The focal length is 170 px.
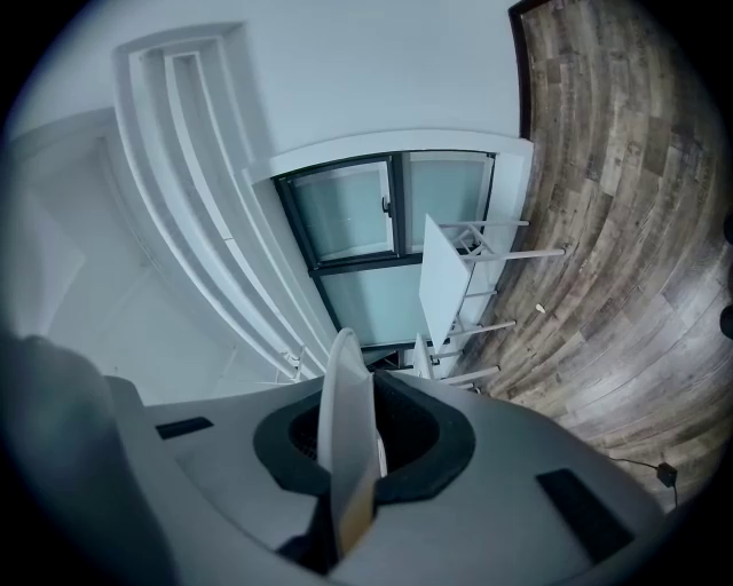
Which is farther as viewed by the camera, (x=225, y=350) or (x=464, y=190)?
(x=225, y=350)

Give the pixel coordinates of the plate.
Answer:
[347,396]

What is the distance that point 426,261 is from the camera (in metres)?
1.213

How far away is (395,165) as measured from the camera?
3.426 feet

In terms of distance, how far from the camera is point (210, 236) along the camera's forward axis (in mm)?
756

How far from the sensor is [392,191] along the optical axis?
117.6cm

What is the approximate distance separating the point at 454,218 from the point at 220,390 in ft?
10.161

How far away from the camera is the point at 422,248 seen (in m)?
1.582

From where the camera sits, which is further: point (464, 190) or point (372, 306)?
point (372, 306)

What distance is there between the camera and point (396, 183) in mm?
1134

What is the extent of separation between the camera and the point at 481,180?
113.5cm

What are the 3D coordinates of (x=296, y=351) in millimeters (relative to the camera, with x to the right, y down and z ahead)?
(-719, 620, 1585)

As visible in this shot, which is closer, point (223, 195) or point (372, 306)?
point (223, 195)

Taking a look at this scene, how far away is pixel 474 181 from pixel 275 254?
1.677m

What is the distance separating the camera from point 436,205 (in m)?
1.303

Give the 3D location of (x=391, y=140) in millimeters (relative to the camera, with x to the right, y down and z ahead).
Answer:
(116, -777, 735)

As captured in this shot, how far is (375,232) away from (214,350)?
7.262 feet

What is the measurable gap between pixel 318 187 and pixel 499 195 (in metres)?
1.404
